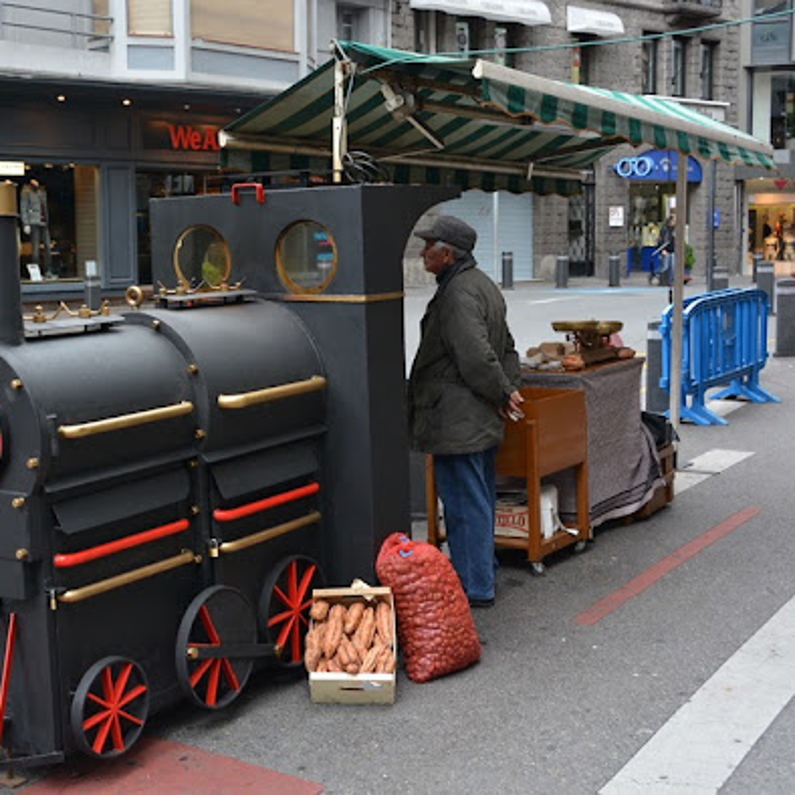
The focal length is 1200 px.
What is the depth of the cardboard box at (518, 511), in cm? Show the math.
Endpoints: (494, 523), (562, 523)
Physical size ≈ 37.4 cm
Size in the image = 562 − 494 = 68 px
Depth = focal length × physical size ÷ size in the image = 1200 × 37.4 ÷ 68 = 660.0 cm
